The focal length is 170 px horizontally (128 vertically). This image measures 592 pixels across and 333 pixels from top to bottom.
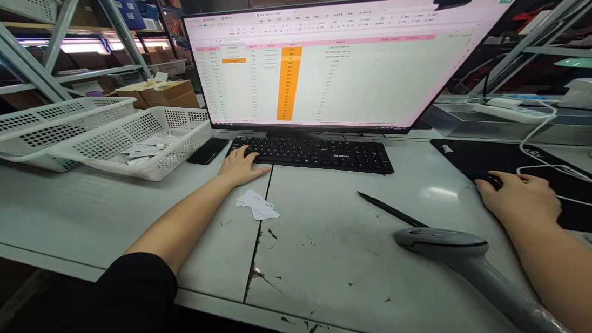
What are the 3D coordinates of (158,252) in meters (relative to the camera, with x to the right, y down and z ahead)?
(-0.177, 0.151, 0.193)

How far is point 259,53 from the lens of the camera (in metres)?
0.334

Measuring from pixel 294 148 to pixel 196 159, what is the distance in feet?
0.999

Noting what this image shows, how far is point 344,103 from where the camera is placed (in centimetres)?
45.5

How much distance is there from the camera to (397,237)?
362mm

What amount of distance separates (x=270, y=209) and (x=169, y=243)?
200 millimetres

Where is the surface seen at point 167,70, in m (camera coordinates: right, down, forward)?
(-1.167, -1.194, 1.265)

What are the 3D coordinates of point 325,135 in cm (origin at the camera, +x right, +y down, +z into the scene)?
(9.9, -14.5, 65.1)

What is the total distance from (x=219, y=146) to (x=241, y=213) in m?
0.314

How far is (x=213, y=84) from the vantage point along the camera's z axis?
1.233 ft

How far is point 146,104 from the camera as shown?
52.4 cm

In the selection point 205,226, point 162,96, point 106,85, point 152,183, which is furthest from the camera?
point 106,85

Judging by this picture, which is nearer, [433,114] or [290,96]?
[290,96]

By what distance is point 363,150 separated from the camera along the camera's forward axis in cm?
54.6

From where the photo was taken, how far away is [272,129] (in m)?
0.579

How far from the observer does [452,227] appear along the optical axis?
398 mm

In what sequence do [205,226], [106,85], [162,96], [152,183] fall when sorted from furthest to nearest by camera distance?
[106,85], [162,96], [152,183], [205,226]

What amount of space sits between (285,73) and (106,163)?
0.477 m

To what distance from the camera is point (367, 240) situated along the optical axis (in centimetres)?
35.8

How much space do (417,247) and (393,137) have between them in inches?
20.20

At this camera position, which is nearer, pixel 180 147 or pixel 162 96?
pixel 180 147

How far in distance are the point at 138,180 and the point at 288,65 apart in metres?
0.531

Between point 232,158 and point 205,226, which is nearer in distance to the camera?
point 205,226
